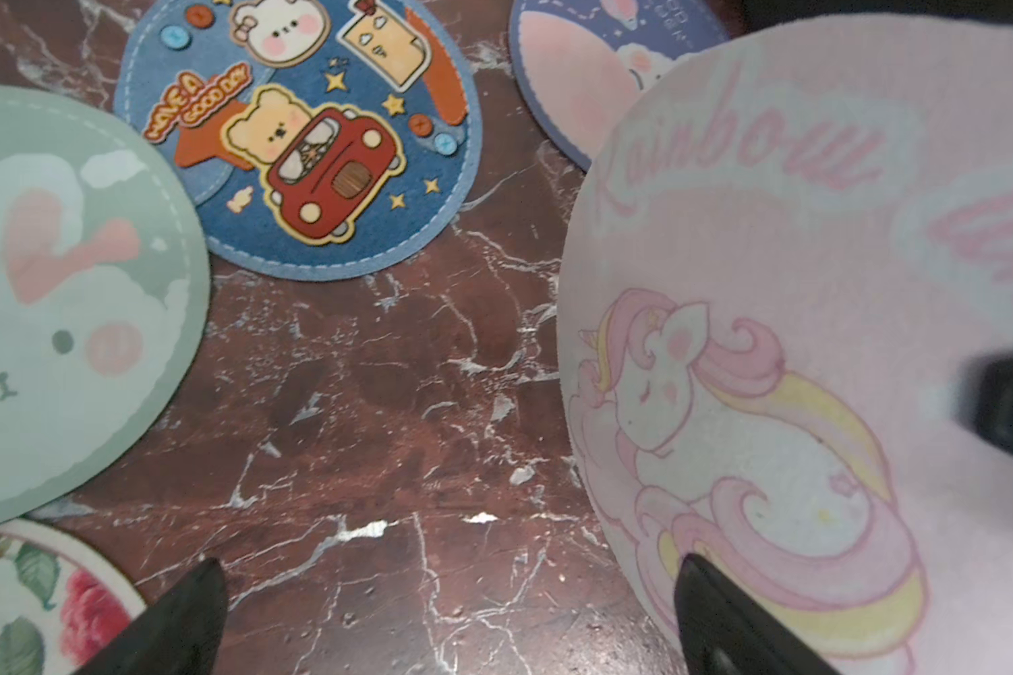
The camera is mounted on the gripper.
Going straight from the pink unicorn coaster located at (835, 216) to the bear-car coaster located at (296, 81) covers 0.24 m.
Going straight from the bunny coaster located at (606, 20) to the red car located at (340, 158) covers 0.21 m.
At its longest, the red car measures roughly 0.07 m.
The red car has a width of 0.05 m.
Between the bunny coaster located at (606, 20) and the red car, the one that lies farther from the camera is the bunny coaster.
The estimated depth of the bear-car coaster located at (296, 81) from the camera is 0.24 m.
